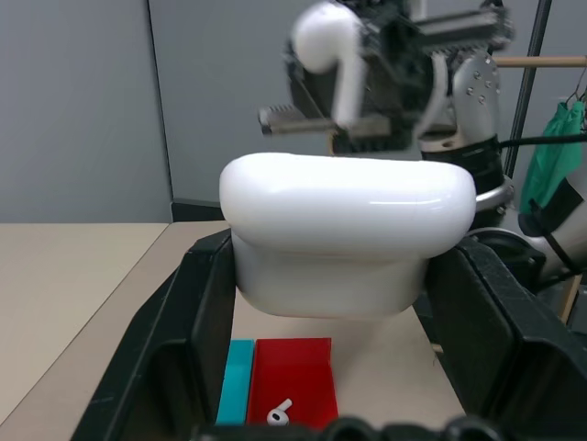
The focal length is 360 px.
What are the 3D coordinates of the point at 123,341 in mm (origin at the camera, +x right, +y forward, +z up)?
(-29, 62, -21)

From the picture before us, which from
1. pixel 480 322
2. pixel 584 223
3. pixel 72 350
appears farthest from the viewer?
pixel 72 350

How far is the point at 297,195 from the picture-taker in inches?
2.77

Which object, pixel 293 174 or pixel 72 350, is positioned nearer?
pixel 293 174

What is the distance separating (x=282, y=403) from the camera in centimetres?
30.6

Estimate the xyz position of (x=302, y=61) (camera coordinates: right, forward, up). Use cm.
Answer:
(0.4, 14.1, 6.3)

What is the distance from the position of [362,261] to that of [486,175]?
268mm

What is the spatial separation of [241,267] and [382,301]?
36 mm

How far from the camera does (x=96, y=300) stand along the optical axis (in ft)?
1.623

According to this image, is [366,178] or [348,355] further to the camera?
[348,355]

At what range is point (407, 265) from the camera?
0.085m

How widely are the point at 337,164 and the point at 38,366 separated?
45.3cm

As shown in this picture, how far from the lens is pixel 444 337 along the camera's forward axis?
7.9 centimetres

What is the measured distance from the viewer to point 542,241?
1.021 ft

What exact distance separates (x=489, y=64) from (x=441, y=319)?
0.243 metres

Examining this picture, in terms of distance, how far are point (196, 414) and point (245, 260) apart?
34 millimetres

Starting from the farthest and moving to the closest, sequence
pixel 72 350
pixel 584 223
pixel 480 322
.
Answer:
pixel 72 350 → pixel 584 223 → pixel 480 322

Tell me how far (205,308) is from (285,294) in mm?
27

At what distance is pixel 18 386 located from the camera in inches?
14.18

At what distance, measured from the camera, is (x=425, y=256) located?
7.7 cm

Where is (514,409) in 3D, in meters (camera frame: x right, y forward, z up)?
(0.039, 0.064, -0.033)

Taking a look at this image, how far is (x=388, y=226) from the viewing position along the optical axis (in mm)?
71

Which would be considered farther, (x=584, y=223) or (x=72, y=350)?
(x=72, y=350)
